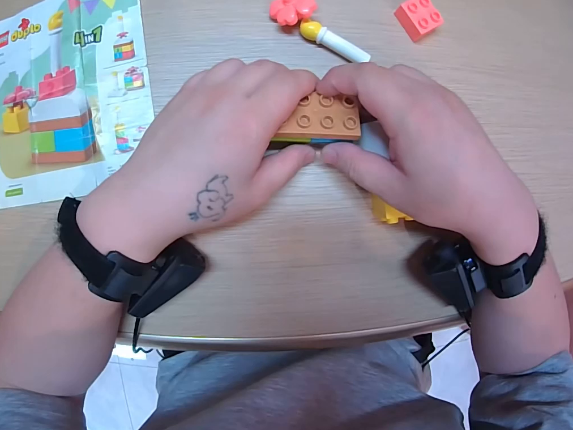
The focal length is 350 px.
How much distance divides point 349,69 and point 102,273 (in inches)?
7.60

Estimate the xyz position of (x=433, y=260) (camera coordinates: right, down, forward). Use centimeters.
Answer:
(11.0, 3.6, 24.3)

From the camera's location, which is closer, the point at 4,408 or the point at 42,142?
the point at 4,408

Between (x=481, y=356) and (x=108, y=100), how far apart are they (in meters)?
0.416

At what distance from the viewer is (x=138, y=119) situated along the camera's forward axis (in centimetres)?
25.5

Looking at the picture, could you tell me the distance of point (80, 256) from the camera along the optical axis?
188 millimetres

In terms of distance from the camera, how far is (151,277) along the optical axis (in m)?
0.229

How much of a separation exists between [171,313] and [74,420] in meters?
0.134

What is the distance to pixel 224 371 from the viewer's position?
1.125 ft

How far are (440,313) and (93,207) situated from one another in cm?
30.2

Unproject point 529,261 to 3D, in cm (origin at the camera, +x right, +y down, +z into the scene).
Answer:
(17.4, 3.8, 20.1)

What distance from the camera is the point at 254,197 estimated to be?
0.697 feet

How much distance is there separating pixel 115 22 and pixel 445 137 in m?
0.277

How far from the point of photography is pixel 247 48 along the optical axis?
259 mm

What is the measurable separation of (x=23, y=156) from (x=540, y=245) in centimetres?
43.4

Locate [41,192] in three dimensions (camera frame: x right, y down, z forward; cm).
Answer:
(-21.5, -1.5, 25.3)

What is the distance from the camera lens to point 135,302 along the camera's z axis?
235mm

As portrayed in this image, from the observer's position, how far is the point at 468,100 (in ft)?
0.915

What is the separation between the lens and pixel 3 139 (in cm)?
24.3
